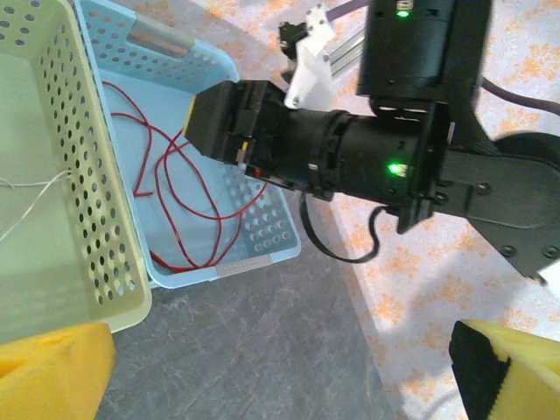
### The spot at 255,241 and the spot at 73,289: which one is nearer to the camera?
the spot at 73,289

